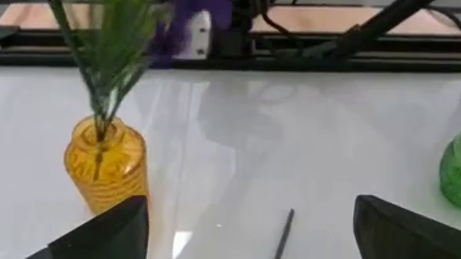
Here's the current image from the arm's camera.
(1) As the wrist camera sees it, which direction, left or right, brings the gripper toward contact with the yellow vase? Format: JSON
Solution: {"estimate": "left"}
(2) To line up the gripper with the yellow vase, which way, left or right, should the gripper be moved in the camera's view? Format: JSON
Solution: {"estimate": "left"}
